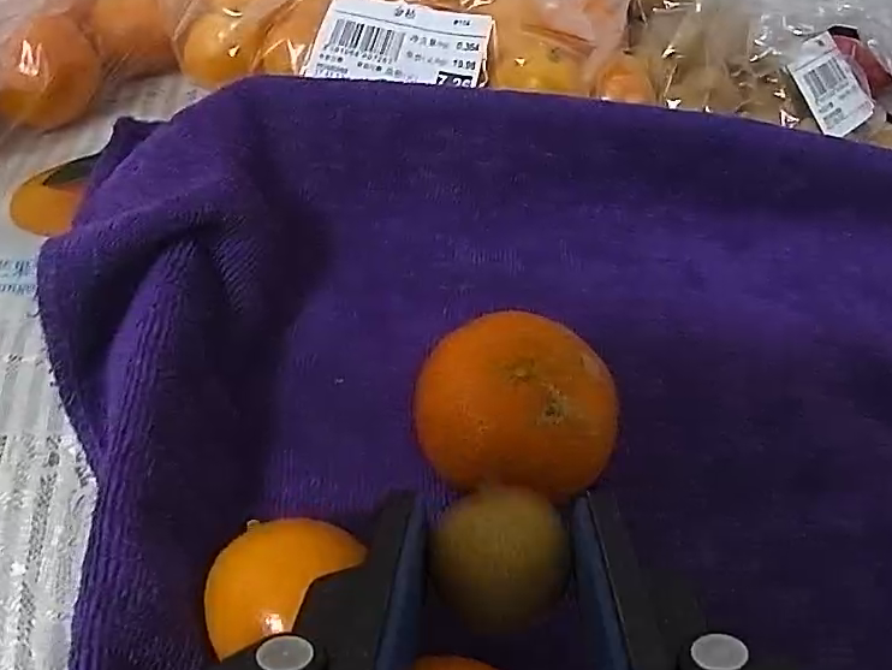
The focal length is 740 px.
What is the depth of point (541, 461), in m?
0.138
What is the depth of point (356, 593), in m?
0.089
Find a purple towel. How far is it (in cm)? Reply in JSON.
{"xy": [750, 309], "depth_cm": 20.7}
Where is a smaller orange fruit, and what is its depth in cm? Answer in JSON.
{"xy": [269, 580], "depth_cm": 11.0}
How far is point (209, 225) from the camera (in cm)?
15.1
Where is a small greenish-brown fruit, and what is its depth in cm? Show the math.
Location: (498, 553)
Endpoints: (500, 487), (500, 632)
Span in pixels = 632 − 487 = 145 px
Physical span ≈ 2.3 cm
Depth = focal length × physical span / span in pixels = 740 × 2.3 / 145 = 11.7 cm
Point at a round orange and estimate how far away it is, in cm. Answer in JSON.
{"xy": [516, 402], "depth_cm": 13.9}
